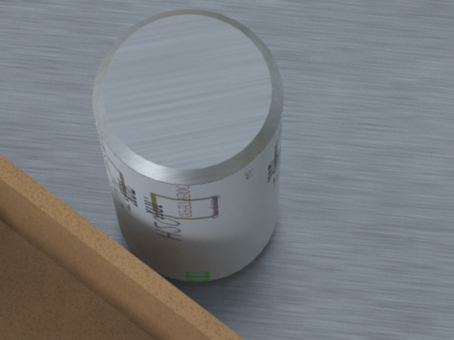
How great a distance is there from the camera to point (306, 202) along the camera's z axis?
0.69 metres

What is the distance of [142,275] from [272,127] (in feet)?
0.25

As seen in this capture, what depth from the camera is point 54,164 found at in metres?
0.70

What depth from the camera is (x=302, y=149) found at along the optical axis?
27.44 inches

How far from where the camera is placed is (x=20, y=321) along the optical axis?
2.196 feet

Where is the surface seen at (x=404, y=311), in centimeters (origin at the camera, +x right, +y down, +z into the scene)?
(7.1, 5.7, 67.2)

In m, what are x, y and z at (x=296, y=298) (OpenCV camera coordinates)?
(0.028, 0.052, 0.674)

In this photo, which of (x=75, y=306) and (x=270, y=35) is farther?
(x=270, y=35)

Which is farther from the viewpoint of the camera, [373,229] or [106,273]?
[373,229]

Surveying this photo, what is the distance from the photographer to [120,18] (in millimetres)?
719

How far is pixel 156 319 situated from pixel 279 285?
0.222 ft

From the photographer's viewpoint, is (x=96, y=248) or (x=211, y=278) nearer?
(x=96, y=248)

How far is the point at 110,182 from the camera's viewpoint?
0.62 m

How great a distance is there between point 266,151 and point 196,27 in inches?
1.97

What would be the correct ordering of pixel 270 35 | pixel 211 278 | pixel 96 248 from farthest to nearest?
pixel 270 35
pixel 211 278
pixel 96 248

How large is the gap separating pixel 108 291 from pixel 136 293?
3.7 centimetres

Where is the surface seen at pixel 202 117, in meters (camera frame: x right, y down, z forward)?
(-0.008, -0.018, 0.571)

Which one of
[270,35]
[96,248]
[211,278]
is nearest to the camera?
[96,248]

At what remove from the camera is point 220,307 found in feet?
2.21

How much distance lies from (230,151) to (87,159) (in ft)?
0.47

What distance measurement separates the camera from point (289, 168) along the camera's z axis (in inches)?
27.33

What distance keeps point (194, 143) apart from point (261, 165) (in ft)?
0.09

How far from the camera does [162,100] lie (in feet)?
1.88
